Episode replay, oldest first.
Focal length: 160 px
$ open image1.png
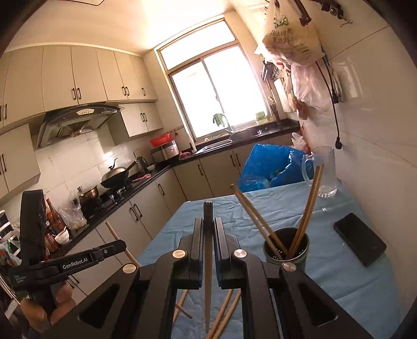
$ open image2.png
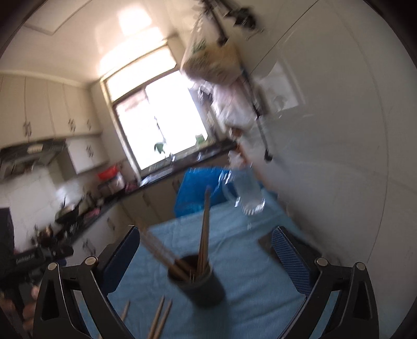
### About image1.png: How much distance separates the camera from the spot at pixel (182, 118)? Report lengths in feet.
7.0

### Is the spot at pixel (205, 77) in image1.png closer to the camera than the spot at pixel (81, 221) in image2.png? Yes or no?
No.

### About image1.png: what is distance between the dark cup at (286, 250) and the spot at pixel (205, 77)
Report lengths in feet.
7.4

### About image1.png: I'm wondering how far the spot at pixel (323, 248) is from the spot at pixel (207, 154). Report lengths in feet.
4.8

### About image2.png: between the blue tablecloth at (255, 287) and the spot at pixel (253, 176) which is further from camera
spot at pixel (253, 176)

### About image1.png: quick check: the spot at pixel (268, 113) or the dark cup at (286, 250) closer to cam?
dark cup at (286, 250)

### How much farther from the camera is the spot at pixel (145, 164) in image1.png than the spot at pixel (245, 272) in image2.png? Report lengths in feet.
5.4

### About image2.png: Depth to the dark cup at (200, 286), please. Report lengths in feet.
0.7

